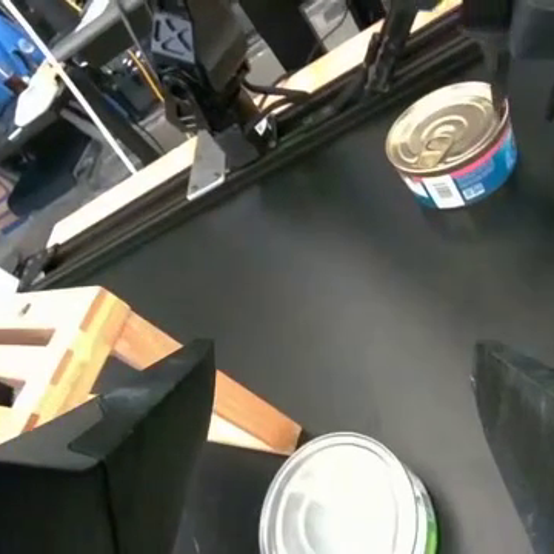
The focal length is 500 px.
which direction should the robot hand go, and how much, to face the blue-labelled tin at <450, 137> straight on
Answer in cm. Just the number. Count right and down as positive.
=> (9.6, -3.2)
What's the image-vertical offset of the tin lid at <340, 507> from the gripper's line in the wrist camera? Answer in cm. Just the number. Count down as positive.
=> 13.0
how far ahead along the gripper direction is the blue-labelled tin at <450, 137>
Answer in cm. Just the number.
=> 26.0
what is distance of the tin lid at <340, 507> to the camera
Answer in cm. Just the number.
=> 24.1
